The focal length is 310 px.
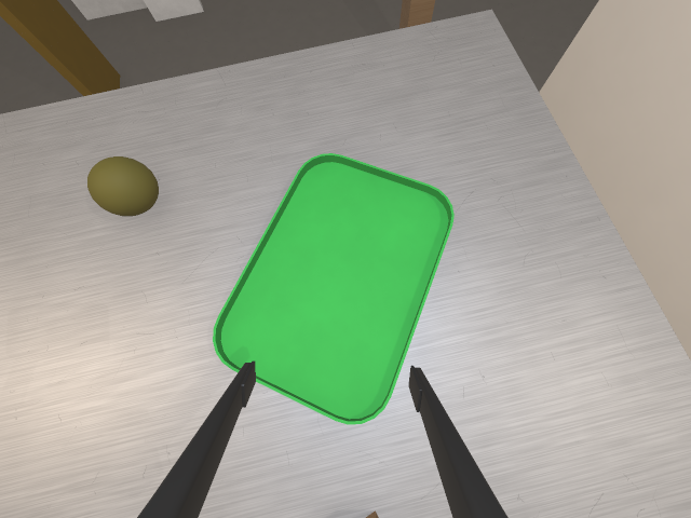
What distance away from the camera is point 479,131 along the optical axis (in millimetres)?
397

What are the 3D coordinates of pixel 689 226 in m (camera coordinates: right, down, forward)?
(0.500, -0.048, 0.452)

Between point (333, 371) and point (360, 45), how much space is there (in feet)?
1.476

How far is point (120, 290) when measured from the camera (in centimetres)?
35.2

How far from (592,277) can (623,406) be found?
4.90 inches

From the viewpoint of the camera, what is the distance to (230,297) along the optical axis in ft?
1.070

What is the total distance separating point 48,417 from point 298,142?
40.2cm

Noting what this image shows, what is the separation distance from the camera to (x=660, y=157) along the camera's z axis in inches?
18.46

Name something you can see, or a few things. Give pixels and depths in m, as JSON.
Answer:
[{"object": "tray", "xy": [337, 287], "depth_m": 0.338}, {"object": "ball", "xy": [122, 186], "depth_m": 0.328}]

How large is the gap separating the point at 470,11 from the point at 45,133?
2.112 metres

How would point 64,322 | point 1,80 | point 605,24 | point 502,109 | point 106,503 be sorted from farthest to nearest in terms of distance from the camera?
point 1,80, point 605,24, point 502,109, point 64,322, point 106,503

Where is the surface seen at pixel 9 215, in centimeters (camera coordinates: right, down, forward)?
(-42.3, -5.5, 39.1)

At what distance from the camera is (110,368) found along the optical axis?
1.066 ft

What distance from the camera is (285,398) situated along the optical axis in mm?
307

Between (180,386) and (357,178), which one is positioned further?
(357,178)

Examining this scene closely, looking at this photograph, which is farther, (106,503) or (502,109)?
(502,109)

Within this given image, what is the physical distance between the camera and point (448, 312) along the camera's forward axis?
326mm

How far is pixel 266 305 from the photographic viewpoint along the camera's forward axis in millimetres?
335
